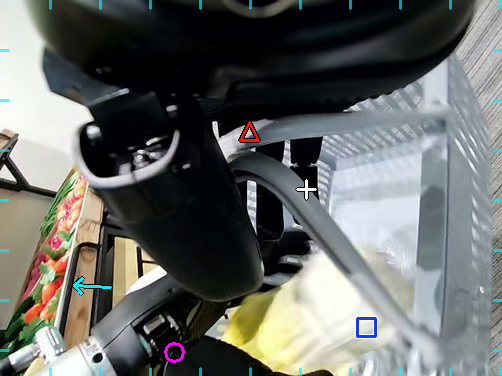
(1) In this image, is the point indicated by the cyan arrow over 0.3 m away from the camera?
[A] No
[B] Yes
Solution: [B] Yes
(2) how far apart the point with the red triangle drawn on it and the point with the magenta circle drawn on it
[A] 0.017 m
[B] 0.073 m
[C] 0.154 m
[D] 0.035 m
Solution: [C] 0.154 m
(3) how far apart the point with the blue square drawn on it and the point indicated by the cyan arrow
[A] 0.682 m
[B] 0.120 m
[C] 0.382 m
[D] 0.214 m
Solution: [A] 0.682 m
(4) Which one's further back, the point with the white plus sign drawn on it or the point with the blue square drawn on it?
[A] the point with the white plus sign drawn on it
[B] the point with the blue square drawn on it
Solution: [B] the point with the blue square drawn on it
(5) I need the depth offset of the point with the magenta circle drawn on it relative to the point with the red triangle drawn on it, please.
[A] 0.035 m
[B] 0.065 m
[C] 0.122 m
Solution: [B] 0.065 m
